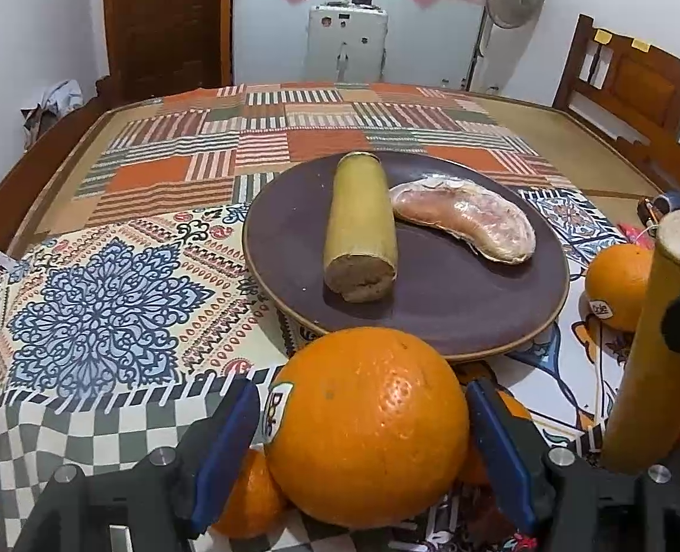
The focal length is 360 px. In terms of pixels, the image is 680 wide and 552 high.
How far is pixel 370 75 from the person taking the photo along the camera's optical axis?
60.98 inches

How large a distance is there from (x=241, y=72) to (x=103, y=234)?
190.7 cm

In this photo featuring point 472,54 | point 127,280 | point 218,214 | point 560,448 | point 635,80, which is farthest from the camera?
point 472,54

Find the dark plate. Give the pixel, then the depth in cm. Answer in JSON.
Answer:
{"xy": [422, 311], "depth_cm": 17.9}

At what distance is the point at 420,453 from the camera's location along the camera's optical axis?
8.5 centimetres

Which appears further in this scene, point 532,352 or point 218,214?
point 218,214

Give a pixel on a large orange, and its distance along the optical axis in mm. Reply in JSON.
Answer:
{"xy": [366, 427], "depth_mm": 86}

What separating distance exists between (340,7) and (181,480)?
177.9 cm

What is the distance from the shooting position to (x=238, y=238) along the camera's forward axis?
9.11 inches

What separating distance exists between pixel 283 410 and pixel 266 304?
0.099 meters

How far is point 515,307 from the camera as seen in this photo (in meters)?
0.173

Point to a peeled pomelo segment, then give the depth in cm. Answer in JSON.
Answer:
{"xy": [467, 219], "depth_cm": 21.5}

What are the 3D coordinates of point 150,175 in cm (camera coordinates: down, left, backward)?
(-20.7, 38.7, -65.1)

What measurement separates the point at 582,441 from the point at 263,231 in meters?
0.202

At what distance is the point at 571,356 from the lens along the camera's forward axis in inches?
6.71

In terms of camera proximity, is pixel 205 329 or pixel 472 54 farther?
pixel 472 54

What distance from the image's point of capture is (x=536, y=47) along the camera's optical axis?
1425 millimetres

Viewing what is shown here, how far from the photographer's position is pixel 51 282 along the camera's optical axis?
195 mm

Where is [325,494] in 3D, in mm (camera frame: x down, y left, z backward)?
(58, 5, -84)

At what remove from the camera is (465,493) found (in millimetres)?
119
